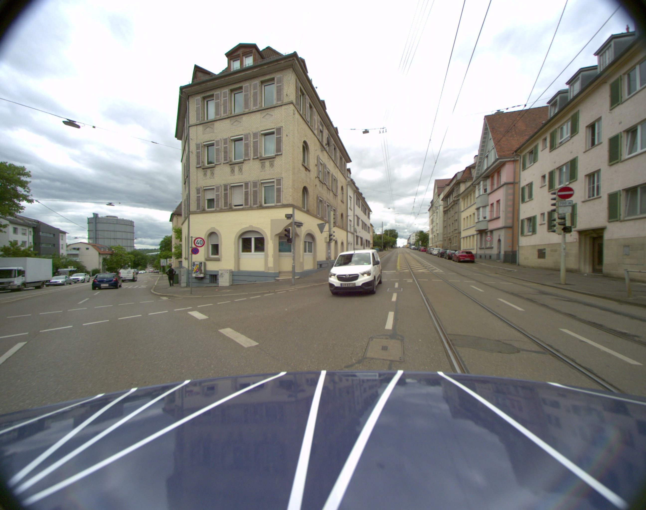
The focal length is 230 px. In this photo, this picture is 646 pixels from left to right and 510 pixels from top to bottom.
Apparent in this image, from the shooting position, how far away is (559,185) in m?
15.9

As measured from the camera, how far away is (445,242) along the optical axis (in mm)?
55288

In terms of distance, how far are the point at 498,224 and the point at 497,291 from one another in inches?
804

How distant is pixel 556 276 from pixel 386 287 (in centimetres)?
1205

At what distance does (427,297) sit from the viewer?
8.79 m

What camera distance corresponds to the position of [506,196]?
2374 centimetres

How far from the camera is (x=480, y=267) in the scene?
2269 cm

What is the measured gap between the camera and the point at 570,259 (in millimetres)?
14572

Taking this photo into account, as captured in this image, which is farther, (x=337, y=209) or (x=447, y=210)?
(x=447, y=210)

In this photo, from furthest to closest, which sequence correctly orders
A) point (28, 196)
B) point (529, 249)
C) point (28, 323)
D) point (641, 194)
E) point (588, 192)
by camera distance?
point (28, 196) > point (529, 249) > point (588, 192) > point (641, 194) > point (28, 323)

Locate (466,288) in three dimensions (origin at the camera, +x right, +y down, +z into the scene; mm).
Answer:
(6675, 1468, 10612)

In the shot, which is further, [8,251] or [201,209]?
[8,251]

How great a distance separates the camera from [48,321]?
757 centimetres

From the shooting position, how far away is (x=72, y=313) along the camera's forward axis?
8840 millimetres

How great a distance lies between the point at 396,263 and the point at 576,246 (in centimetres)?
1596

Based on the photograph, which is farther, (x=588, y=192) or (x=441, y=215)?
(x=441, y=215)

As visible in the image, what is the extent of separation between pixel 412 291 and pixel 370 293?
2.23 meters

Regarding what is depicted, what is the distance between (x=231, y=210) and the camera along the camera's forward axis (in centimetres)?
1482

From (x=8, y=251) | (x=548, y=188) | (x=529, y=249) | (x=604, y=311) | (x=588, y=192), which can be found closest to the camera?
(x=604, y=311)

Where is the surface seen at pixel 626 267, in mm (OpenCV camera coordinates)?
(14574, 489, 10935)

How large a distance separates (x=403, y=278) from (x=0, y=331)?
55.1 feet

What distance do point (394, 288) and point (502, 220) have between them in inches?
846

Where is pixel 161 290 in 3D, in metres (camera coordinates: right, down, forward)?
(-12.26, 2.51, 17.08)
